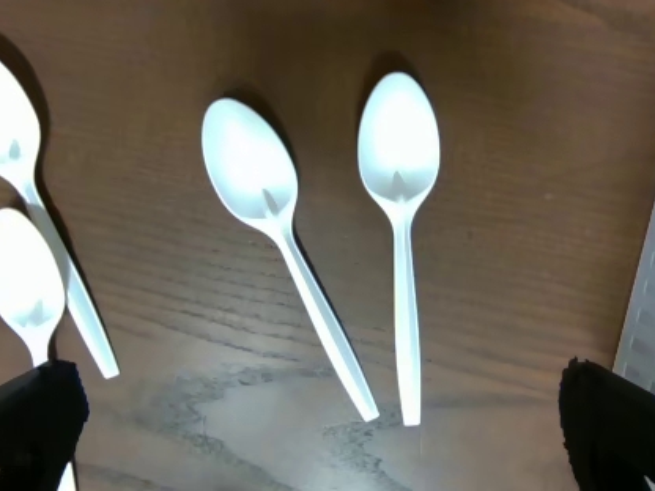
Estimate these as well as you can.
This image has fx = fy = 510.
- The gripper must shift which way to line up with the white spoon near column 22, row 279, left or right?
- left
- how far till the fingertips are even with the white spoon near column 22, row 279
- 5.0 inches
